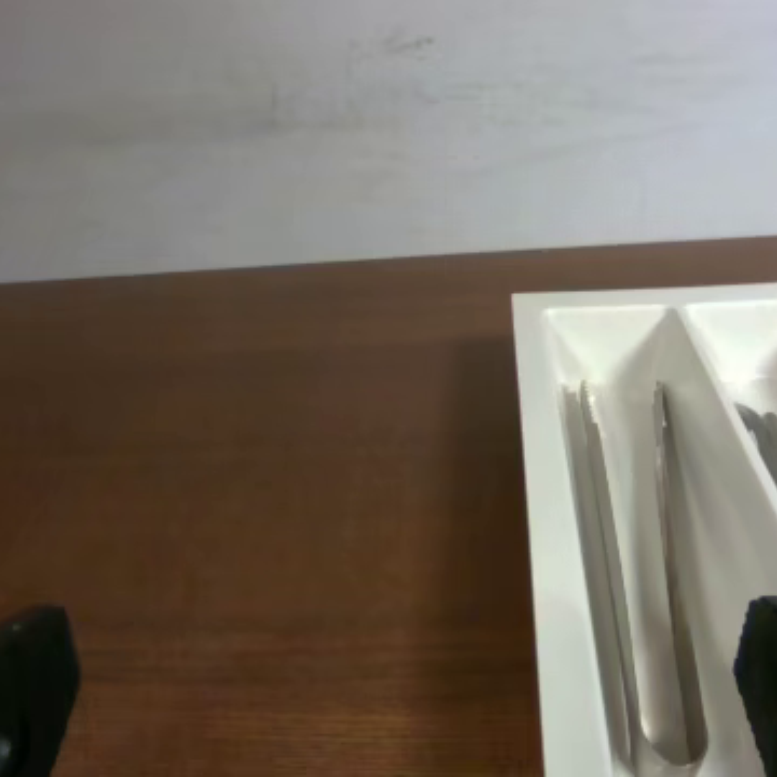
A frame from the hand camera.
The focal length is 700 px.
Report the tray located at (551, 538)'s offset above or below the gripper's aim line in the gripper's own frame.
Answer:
8.9 cm down
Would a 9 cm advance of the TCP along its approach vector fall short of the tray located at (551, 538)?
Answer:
yes
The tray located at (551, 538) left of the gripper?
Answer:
no
